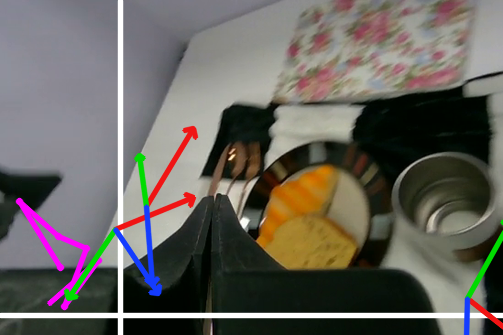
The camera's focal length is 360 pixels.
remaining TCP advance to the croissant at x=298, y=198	16.2 cm.
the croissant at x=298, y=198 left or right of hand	Right.
